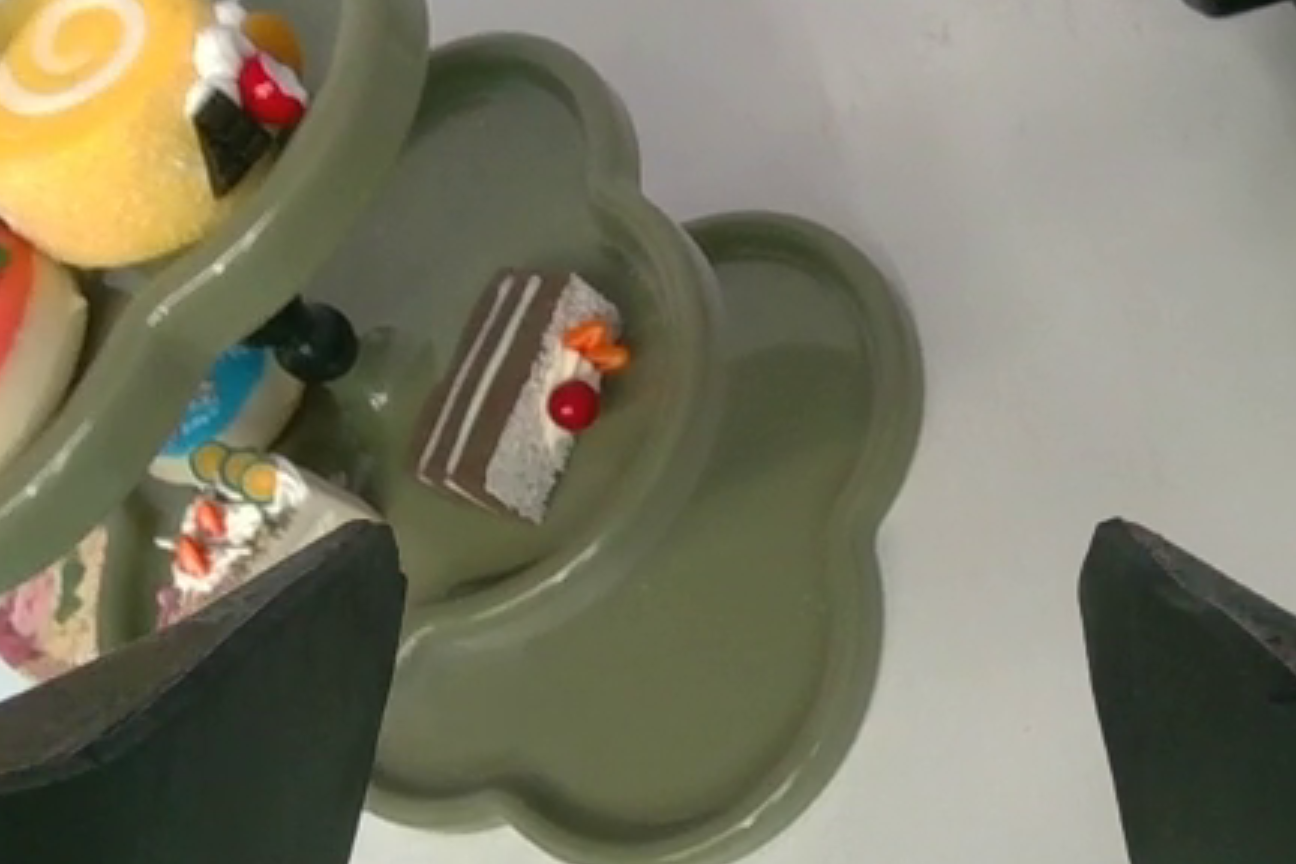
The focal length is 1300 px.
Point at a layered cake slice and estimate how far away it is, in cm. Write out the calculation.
Pixel: (517, 397)
Endpoints: (466, 499), (580, 277)
Apparent size = sqrt((580 - 466)^2 + (499 - 277)^2) = 250 px
Physical size ≈ 6.5 cm
Depth = focal length * physical size / apparent size = 1300 * 6.5 / 250 = 33.8 cm
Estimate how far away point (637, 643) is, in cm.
46.3
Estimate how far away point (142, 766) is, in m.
0.09
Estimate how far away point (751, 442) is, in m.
0.48
